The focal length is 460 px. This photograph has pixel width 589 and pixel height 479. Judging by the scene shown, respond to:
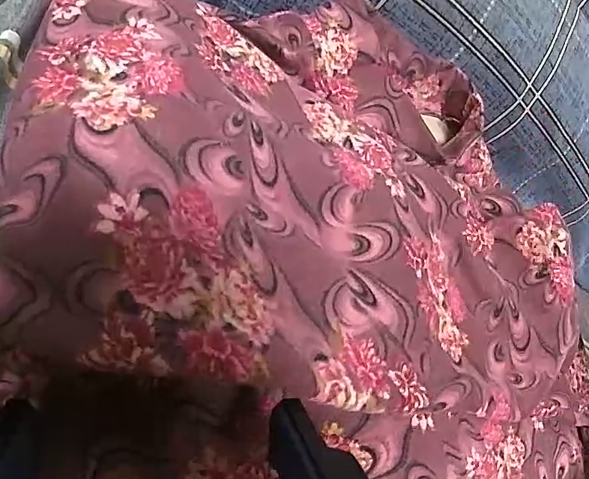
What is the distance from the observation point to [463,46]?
285 mm

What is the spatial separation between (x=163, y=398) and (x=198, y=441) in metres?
0.015

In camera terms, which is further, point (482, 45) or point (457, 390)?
point (482, 45)

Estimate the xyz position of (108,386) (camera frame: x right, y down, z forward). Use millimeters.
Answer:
(-43, 35, 99)

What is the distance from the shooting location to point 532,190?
0.383 m

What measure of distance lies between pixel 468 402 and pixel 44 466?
7.17 inches

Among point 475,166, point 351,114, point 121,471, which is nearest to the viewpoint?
point 121,471

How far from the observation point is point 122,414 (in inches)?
3.88

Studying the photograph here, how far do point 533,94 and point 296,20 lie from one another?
20.7 cm

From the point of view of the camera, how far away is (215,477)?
0.346 ft

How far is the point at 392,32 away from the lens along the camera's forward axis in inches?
10.39

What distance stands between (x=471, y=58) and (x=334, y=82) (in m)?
0.127

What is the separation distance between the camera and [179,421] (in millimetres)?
105

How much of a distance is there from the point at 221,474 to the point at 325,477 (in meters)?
0.036

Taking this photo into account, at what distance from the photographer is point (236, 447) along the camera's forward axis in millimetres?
110

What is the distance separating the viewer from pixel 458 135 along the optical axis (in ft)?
0.967

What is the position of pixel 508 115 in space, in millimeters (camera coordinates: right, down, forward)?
(173, -98, 327)

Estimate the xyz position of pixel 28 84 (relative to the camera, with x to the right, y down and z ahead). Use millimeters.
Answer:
(-73, -47, 112)

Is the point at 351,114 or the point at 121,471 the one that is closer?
the point at 121,471

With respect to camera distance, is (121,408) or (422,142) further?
(422,142)

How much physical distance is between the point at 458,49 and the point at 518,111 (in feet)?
0.264

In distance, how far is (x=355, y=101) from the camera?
244 mm

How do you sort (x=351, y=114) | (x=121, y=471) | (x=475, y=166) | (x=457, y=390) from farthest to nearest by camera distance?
(x=475, y=166) > (x=351, y=114) > (x=457, y=390) > (x=121, y=471)
